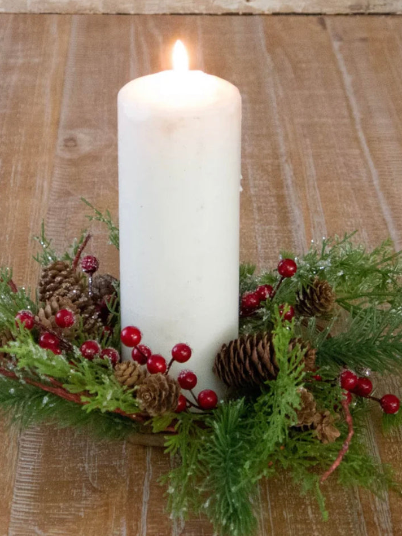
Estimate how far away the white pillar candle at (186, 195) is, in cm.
50.1
